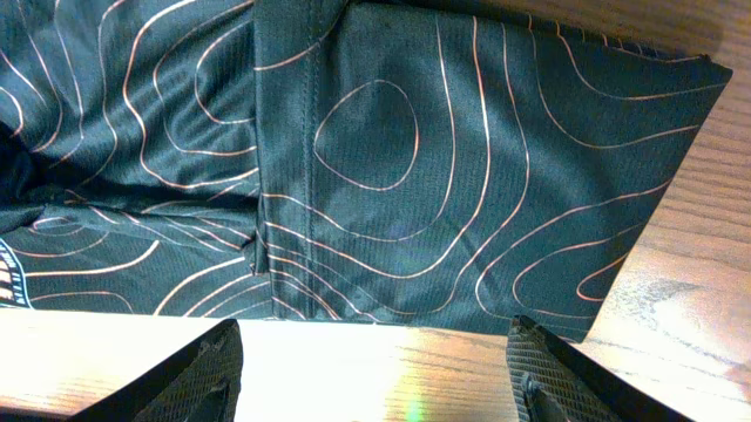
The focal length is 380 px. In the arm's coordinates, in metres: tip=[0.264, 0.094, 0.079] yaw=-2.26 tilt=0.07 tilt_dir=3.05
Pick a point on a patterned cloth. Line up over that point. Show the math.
Patterned cloth: at (364, 162)
Going straight down, the gripper lands at: (366, 202)
Gap right in the picture: about 0.000 m
Gap up in the picture: about 0.018 m
Picture right, in the arm's axes = (cos(yaw), sin(yaw)) = (cos(-2.26), sin(-2.26)) = (-0.636, -0.772)
Picture up, in the arm's axes = (-sin(yaw), cos(yaw)) = (0.772, -0.636)
Move = gap right * picture right + gap up * picture up = 0.000 * (-0.636, -0.772) + 0.018 * (0.772, -0.636) = (0.014, -0.011) m
Goal = tip + move = (0.264, 0.094) + (0.014, -0.011) = (0.278, 0.083) m
Distance to move = sqrt(0.014^2 + (-0.011)^2) = 0.018 m
Already lined up (within 0.02 m)? 0.018 < 0.02, so yes
